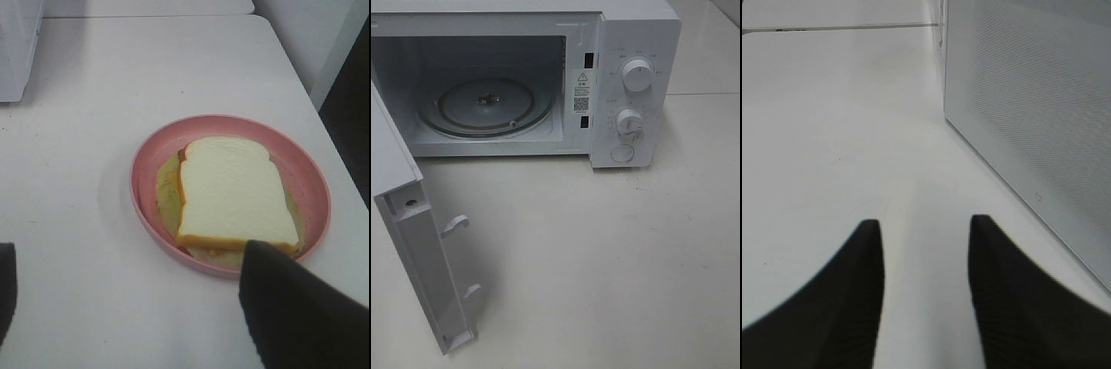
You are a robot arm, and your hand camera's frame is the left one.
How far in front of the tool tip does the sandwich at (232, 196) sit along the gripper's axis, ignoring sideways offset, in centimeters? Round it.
The gripper's remaining advance to be level with the sandwich at (232, 196) is 23 centimeters.
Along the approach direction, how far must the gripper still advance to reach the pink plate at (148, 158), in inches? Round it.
The approach depth from the fingertips to the pink plate at (148, 158) is about 13 inches.
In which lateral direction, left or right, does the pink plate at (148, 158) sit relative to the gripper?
Measured against the claw, the pink plate at (148, 158) lies right.
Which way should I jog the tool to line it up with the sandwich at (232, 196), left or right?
To reach the sandwich at (232, 196), the hand has to go right.
